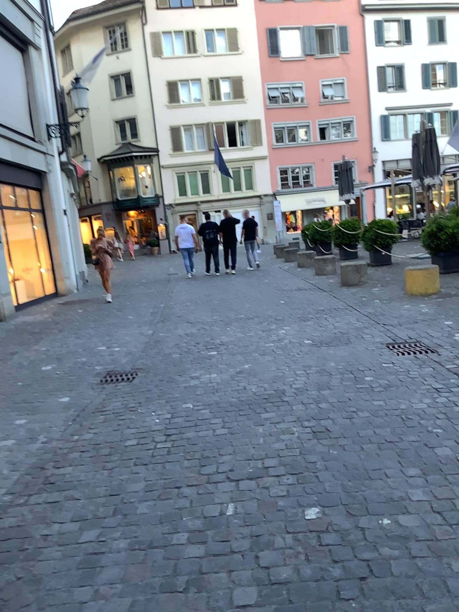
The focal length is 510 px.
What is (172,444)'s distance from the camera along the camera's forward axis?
127 inches

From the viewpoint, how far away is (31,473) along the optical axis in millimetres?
3064

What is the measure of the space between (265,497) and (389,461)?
72 centimetres

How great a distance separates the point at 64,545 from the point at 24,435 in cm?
163

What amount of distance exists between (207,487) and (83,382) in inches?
104

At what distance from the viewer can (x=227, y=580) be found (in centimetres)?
190

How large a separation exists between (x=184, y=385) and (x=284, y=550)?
2603 mm

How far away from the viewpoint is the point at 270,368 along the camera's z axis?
472 centimetres

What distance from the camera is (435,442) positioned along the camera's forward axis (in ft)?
9.36

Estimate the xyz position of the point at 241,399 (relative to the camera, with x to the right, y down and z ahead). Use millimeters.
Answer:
(101, 777, 3963)

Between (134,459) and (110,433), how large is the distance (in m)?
0.56

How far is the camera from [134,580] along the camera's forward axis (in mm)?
1967

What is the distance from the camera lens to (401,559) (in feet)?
6.22

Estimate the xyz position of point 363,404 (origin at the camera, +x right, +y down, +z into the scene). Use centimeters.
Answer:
(94, 73, 357)

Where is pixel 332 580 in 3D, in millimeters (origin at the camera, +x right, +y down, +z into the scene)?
(372, 1009, 1826)

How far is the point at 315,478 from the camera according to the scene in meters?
2.57

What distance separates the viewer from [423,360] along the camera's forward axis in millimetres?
4527
